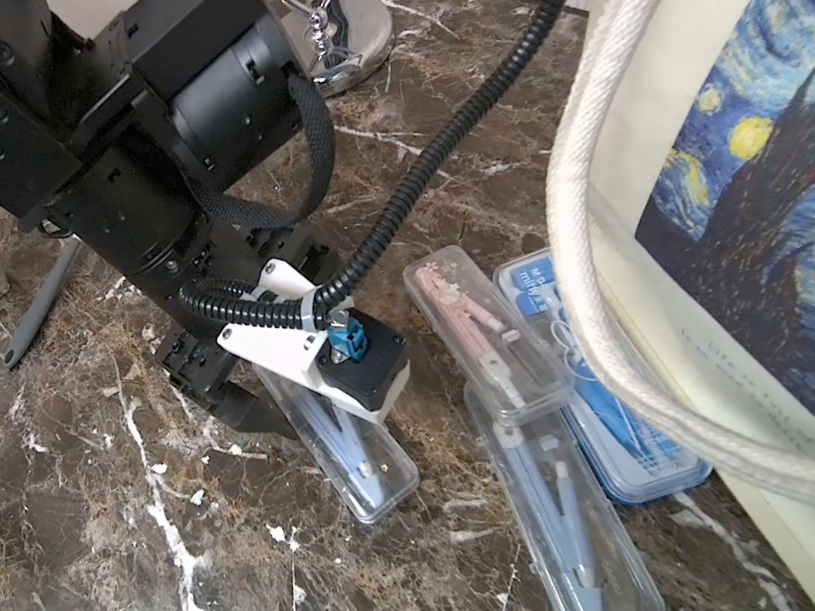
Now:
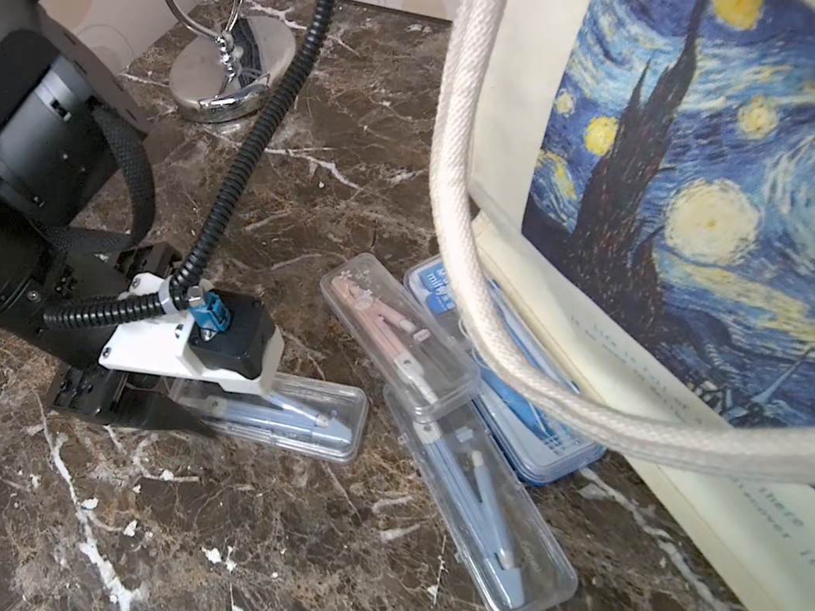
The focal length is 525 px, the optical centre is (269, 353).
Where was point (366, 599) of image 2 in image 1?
[431, 597]
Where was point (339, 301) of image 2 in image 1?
[422, 293]
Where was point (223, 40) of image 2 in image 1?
[317, 16]
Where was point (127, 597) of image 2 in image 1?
[191, 562]
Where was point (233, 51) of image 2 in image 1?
[326, 28]
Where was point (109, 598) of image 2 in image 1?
[174, 561]
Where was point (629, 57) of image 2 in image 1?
[798, 52]
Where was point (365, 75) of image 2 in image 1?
[463, 59]
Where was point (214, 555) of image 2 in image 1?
[278, 533]
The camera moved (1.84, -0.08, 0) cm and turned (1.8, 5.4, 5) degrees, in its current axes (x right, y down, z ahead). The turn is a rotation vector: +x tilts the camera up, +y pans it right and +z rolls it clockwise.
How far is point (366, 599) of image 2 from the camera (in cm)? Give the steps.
In image 1: (431, 597)
Lens distortion: small, but non-square pixels can throw off triangulation
Estimated depth ≈ 28.8 cm
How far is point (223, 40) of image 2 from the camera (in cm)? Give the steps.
In image 1: (317, 16)
Lens distortion: small, but non-square pixels can throw off triangulation
Estimated depth ≈ 54.7 cm
